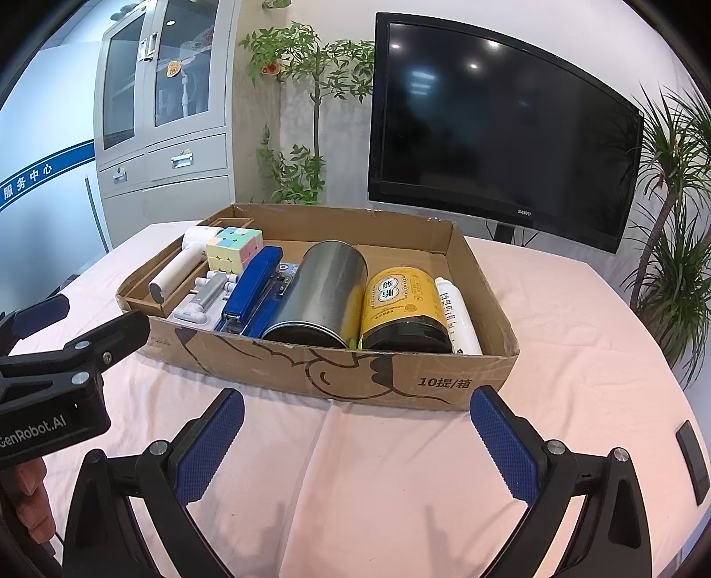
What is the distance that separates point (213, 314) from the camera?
0.262 meters

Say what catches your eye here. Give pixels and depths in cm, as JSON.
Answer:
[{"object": "white bottle", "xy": [456, 314], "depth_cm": 28.8}]

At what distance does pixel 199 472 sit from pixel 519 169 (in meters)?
1.027

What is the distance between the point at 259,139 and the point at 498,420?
1.105 metres

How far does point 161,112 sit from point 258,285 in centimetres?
101.9

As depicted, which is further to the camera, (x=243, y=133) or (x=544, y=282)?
(x=243, y=133)

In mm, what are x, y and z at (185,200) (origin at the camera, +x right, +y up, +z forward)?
(-629, 394, 821)

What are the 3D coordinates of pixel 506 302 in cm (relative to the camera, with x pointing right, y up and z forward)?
(25.7, 0.6, 41.4)

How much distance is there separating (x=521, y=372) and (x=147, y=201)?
4.289ft

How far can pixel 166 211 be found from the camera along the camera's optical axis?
2.783 feet

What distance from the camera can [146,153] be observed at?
0.719m

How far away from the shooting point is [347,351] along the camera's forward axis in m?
0.205

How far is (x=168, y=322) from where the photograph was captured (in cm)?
21.8

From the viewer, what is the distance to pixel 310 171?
1043 mm

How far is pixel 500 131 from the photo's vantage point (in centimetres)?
65.8

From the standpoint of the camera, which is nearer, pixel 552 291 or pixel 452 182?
pixel 552 291

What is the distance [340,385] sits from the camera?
0.231 m
